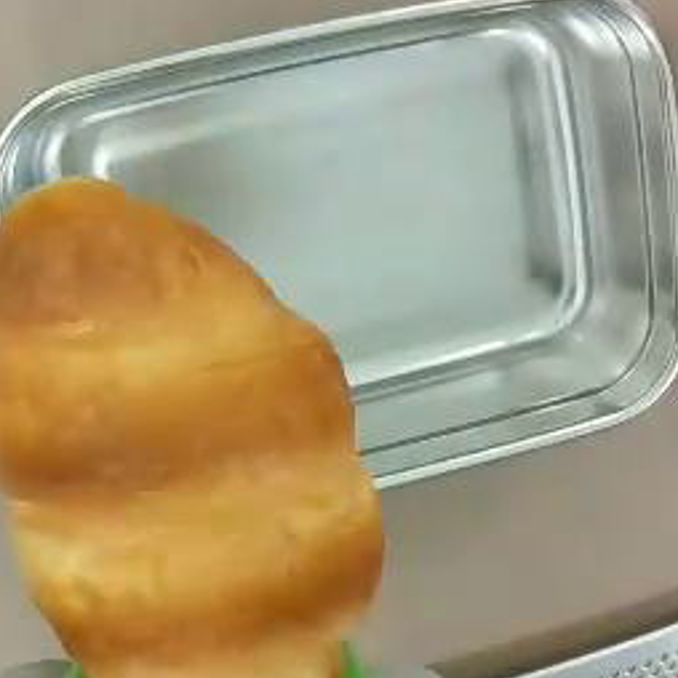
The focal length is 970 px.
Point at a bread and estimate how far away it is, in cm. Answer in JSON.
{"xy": [166, 415], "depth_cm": 9.9}
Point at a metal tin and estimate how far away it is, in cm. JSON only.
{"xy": [452, 180], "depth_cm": 29.3}
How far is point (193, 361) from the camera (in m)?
0.10
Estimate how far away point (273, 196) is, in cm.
29.0
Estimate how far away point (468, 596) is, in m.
0.35
